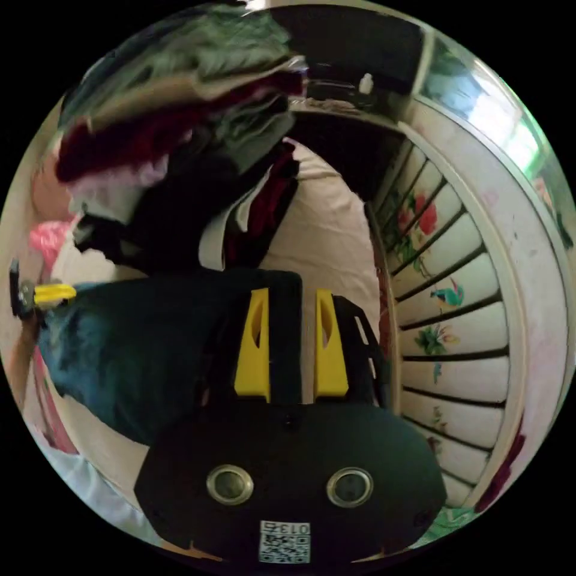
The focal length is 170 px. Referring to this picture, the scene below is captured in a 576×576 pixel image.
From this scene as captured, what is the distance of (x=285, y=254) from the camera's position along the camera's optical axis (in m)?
0.270

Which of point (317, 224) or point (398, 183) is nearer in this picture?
point (317, 224)

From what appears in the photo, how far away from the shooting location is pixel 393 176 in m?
0.678

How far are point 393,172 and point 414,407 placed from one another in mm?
1161

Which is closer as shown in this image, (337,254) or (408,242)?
(337,254)

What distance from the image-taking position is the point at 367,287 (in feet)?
0.820

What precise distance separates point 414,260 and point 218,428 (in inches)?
33.41

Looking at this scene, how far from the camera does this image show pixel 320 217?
293 mm

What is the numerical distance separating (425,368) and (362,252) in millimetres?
610

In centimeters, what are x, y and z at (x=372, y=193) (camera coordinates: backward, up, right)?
(-90.4, 64.7, 56.3)

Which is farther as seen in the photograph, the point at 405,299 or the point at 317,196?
the point at 405,299

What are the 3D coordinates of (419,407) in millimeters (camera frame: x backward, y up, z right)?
(-463, -474, 550)

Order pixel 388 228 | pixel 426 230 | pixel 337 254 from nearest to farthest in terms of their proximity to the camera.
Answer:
pixel 337 254 < pixel 426 230 < pixel 388 228

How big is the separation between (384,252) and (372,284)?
31.09 inches

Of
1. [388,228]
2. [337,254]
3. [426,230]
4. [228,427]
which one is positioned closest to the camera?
[228,427]

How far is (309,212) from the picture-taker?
0.970ft

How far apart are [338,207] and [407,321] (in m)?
0.659

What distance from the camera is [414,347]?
584 mm

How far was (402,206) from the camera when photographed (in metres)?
0.661

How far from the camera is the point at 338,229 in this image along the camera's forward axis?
0.935 feet

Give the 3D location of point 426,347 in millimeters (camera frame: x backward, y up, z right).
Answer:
(-508, -215, 560)

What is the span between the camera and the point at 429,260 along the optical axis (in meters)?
0.523

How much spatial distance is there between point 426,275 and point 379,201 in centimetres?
59.2
